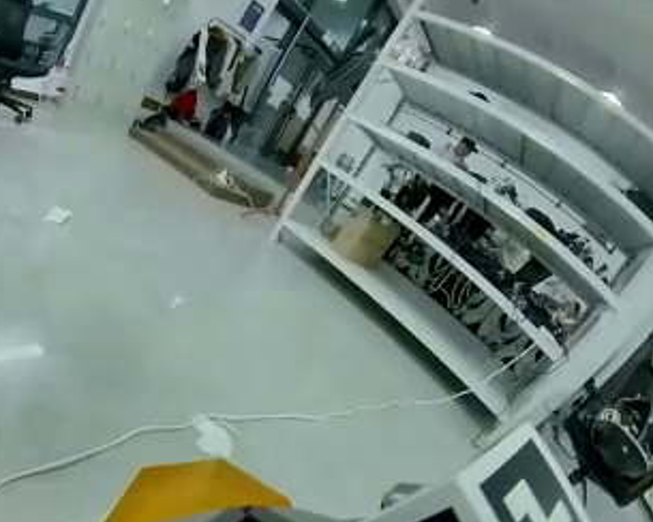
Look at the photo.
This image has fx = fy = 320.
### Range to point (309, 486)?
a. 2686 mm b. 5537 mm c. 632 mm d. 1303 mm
c.

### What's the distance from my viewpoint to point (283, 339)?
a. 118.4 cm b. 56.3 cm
a.

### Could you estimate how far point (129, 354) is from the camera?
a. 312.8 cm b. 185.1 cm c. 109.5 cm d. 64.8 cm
d.

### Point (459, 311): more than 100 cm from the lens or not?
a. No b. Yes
b.

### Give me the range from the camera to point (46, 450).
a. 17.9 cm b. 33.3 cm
b.

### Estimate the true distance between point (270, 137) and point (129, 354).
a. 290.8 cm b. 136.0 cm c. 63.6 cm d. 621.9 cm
d.

